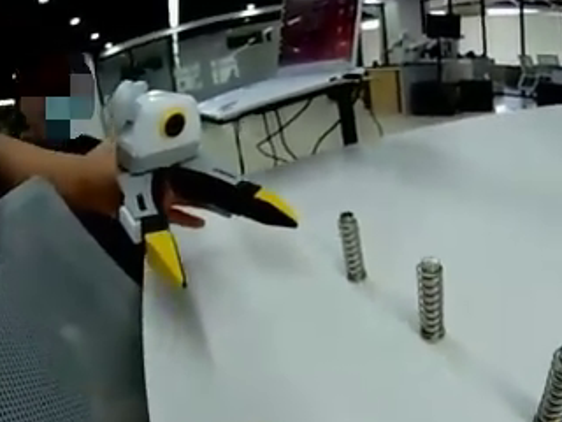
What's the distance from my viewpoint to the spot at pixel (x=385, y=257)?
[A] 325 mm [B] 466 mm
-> A
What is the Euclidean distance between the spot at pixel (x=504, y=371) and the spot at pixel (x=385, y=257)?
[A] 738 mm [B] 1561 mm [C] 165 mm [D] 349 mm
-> C
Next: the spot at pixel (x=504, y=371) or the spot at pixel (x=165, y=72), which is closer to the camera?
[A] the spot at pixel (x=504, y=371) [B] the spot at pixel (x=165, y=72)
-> A
